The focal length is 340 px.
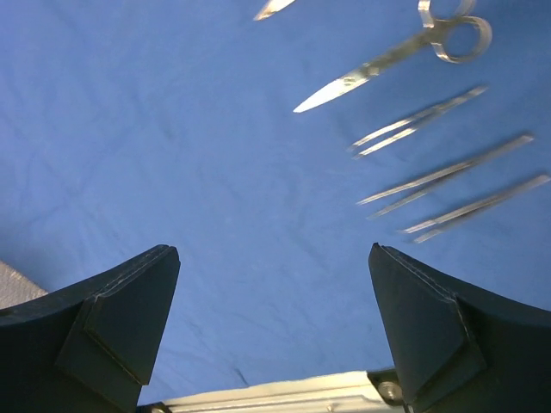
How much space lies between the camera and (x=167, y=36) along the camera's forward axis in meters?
0.273

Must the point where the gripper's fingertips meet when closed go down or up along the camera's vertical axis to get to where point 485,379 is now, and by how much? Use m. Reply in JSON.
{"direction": "down", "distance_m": 0.017}

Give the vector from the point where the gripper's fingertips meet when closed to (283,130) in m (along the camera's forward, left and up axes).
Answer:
(0.135, -0.011, 0.081)

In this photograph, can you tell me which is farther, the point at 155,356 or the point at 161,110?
the point at 161,110

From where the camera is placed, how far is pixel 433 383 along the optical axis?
0.092 metres

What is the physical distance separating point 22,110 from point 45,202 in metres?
0.117

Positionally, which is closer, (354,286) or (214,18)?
(214,18)

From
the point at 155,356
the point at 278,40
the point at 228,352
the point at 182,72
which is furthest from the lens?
the point at 228,352

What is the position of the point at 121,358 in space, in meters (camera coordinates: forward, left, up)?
(0.097, 0.044, -0.044)

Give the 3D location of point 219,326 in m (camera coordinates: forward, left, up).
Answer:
(0.435, 0.069, -0.156)

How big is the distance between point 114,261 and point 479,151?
418 millimetres

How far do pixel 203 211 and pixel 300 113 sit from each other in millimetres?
146

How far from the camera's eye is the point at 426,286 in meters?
0.095

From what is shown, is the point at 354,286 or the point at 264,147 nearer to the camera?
the point at 264,147

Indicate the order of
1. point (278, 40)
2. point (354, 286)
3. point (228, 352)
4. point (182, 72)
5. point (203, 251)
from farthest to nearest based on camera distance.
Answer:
point (228, 352) > point (203, 251) > point (354, 286) > point (182, 72) > point (278, 40)

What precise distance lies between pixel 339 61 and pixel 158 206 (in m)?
0.234

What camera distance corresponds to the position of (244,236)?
350mm

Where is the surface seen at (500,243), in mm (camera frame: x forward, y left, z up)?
(276, -187, -32)

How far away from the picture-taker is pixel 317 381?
1.439 feet

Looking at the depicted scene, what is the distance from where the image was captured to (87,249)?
1.442ft

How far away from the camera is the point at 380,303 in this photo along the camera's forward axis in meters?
0.137

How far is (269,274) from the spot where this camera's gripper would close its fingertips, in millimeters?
224

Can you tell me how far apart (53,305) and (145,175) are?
0.289 metres

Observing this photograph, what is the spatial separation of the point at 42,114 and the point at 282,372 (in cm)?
41.6

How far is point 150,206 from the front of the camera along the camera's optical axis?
369mm

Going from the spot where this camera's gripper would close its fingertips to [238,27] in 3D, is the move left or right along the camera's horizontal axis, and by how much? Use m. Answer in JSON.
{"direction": "left", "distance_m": 0.023}

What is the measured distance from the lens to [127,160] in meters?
0.347
